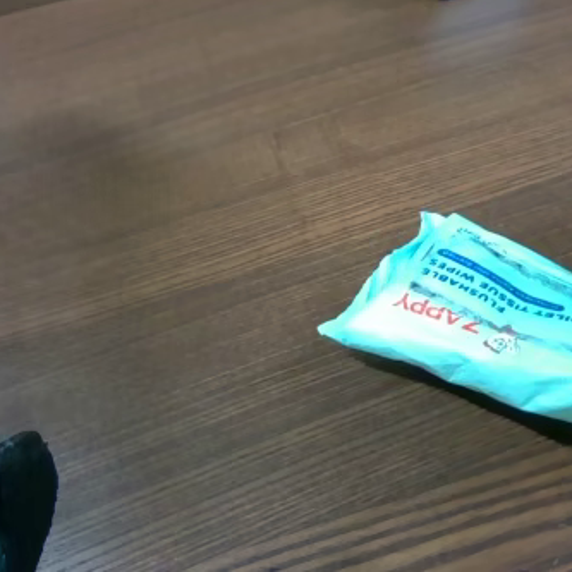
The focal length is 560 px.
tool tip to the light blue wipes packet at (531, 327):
11.2 centimetres
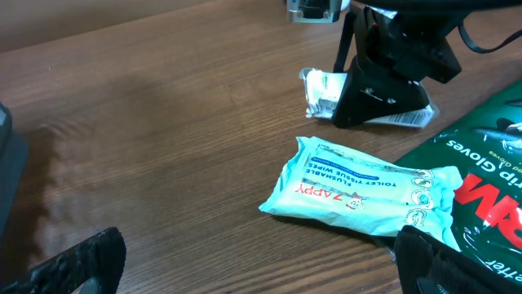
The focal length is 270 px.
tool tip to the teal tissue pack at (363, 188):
11.0 centimetres
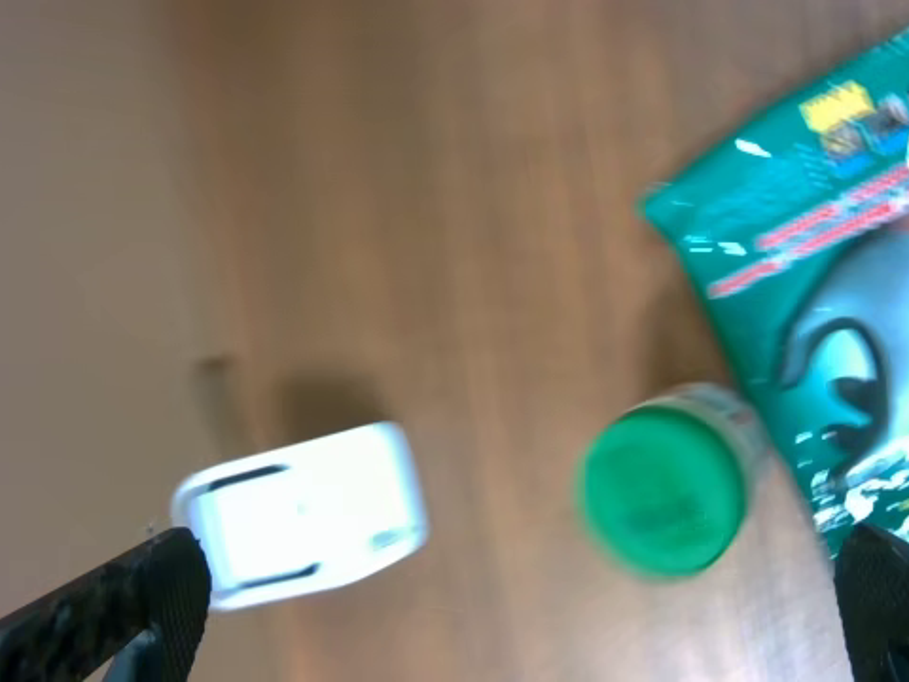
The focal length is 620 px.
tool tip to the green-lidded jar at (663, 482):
14.6 centimetres
